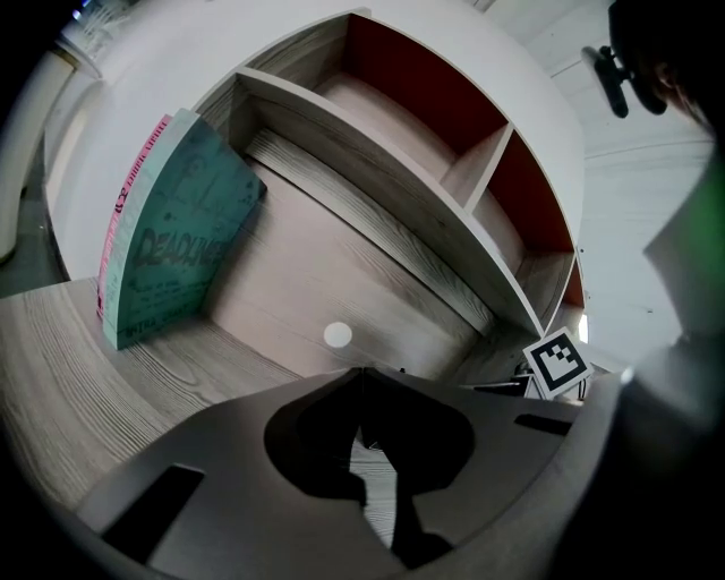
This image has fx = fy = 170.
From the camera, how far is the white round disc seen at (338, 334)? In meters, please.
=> 0.295m
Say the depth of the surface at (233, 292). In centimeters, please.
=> 24.9cm
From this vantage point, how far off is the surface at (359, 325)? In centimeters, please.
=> 29.8cm
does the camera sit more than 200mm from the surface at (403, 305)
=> yep
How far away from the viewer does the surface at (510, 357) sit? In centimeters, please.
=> 26.9cm
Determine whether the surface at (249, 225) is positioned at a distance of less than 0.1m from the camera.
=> nope
